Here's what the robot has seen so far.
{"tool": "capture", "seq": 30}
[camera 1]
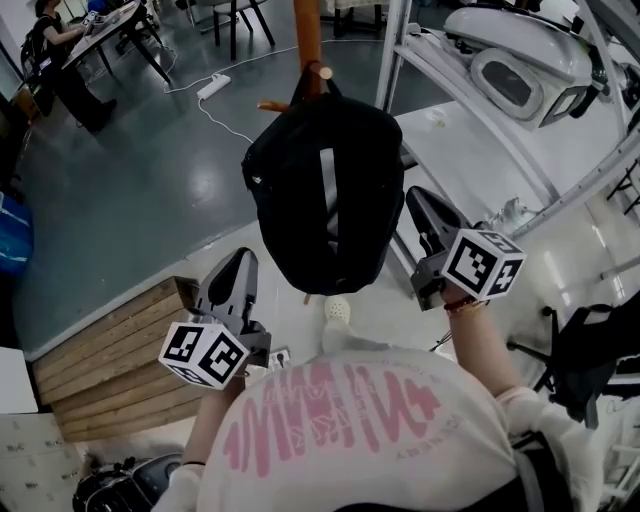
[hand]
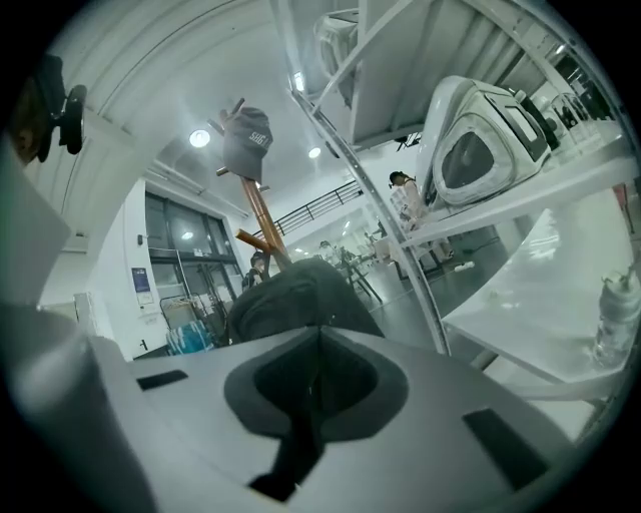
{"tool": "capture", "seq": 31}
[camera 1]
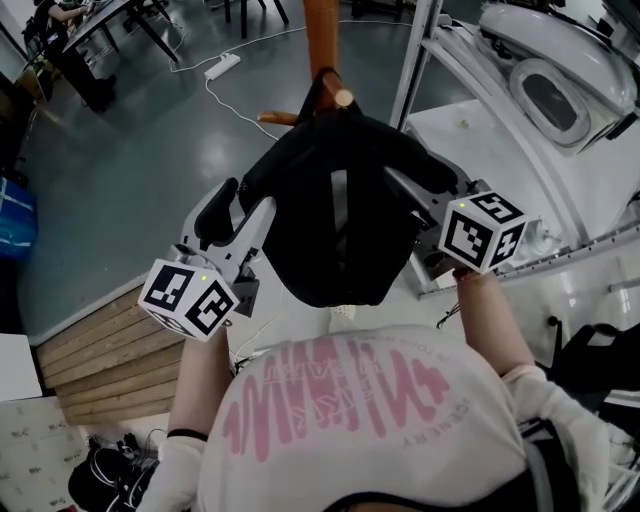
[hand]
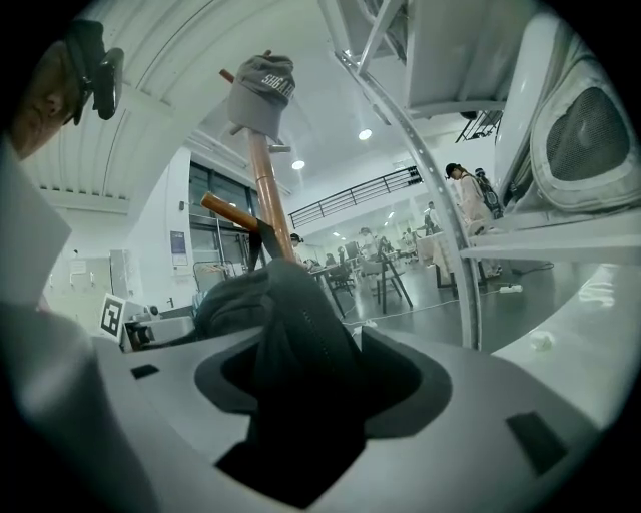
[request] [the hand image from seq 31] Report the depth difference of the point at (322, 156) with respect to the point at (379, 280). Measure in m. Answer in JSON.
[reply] {"result_m": 3.02}
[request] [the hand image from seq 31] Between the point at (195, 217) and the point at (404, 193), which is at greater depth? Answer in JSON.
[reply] {"result": "point at (404, 193)"}
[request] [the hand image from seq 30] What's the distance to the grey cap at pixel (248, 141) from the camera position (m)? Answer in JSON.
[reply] {"result_m": 0.30}
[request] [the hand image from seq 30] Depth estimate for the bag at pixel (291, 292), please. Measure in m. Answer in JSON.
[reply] {"result_m": 0.23}
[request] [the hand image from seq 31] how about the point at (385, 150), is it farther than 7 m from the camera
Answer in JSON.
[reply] {"result": false}
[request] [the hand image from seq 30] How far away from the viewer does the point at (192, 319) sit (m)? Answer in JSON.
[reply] {"result_m": 2.49}
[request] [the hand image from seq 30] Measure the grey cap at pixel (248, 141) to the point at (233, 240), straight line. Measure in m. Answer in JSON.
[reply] {"result_m": 5.60}
